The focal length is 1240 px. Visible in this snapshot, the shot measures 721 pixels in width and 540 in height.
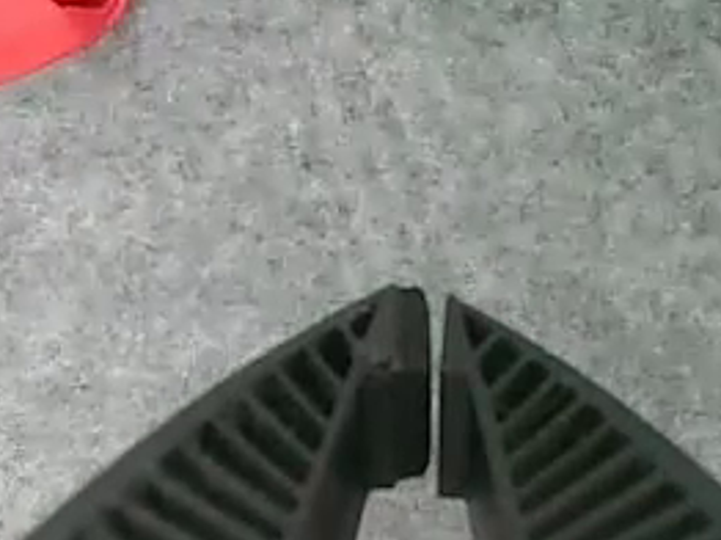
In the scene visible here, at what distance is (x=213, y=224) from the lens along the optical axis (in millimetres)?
274

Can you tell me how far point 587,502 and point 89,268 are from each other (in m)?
0.191

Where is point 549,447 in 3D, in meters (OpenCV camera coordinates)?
(0.017, 0.016, 0.111)

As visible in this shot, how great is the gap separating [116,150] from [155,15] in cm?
3.0

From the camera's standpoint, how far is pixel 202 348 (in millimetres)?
275

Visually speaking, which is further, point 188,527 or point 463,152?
point 463,152

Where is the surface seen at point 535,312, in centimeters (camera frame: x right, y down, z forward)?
(3.8, 0.9, 26.8)

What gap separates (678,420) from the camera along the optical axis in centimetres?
26.4

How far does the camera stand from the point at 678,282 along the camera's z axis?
26.6 cm

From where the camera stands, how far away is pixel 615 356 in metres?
0.266

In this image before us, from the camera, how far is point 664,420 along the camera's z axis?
265mm

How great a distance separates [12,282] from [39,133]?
0.032 m

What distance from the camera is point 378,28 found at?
0.269 m

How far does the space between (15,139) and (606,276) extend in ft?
0.428

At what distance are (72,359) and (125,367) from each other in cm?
1.1

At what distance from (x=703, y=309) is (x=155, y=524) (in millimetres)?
189

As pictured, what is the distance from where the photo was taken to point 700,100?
265 millimetres

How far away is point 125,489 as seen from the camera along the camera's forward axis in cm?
10.3

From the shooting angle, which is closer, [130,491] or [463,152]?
[130,491]

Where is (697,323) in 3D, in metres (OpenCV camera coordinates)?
(0.073, 0.012, 0.265)

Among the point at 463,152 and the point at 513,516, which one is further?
the point at 463,152
